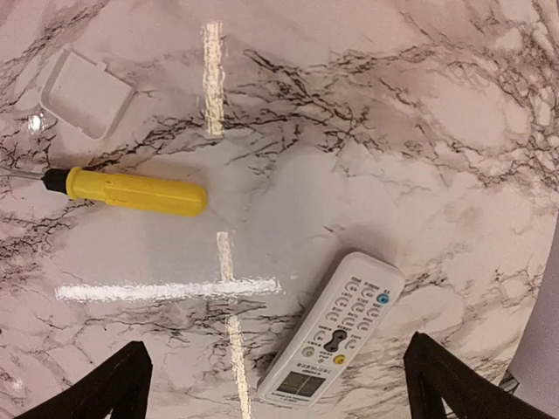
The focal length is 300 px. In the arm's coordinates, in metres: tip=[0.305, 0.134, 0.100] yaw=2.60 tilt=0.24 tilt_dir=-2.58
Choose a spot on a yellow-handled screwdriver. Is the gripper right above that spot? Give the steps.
Yellow-handled screwdriver: at (148, 194)
Spot straight below the gripper: (259, 255)
Gap right in the picture: about -0.059 m
Gap up in the picture: about 0.044 m
Picture right, in the arm's axes = (cos(yaw), sin(yaw)) = (cos(2.60), sin(2.60)) = (-0.857, 0.516)
Picture up, in the arm's axes = (-sin(yaw), cos(yaw)) = (-0.516, -0.857)
Move = gap right * picture right + gap up * picture up = -0.059 * (-0.857, 0.516) + 0.044 * (-0.516, -0.857) = (0.028, -0.068) m
Goal = tip + move = (0.305, 0.134) + (0.028, -0.068) = (0.333, 0.066) m
Distance to move = sqrt(0.028^2 + (-0.068)^2) = 0.074 m
Lined up (within 0.02 m)? 0.074 >= 0.02, so no
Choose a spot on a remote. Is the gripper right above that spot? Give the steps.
Remote: at (363, 287)
Spot straight below the gripper: (259, 255)
Gap right in the picture: about 0.060 m
Gap up in the picture: about -0.016 m
Picture right, in the arm's axes = (cos(yaw), sin(yaw)) = (cos(2.60), sin(2.60)) = (-0.857, 0.516)
Picture up, in the arm's axes = (-sin(yaw), cos(yaw)) = (-0.516, -0.857)
Move = gap right * picture right + gap up * picture up = 0.060 * (-0.857, 0.516) + (-0.016) * (-0.516, -0.857) = (-0.043, 0.045) m
Goal = tip + move = (0.305, 0.134) + (-0.043, 0.045) = (0.262, 0.179) m
Distance to move = sqrt((-0.043)^2 + 0.045^2) = 0.062 m
Lined up (within 0.02 m)? 0.062 >= 0.02, so no
